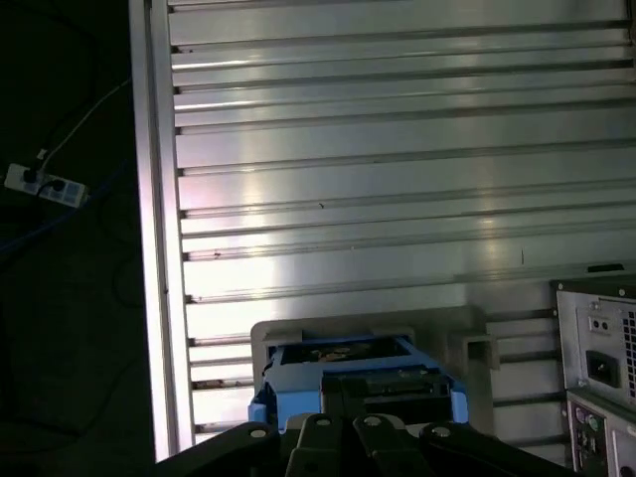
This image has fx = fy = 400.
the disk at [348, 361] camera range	25.8 centimeters
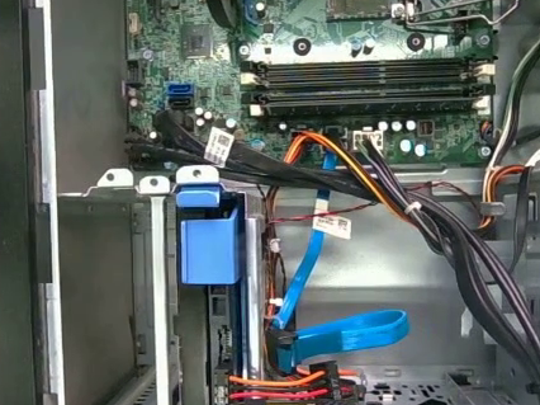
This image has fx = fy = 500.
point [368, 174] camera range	28.7 centimeters
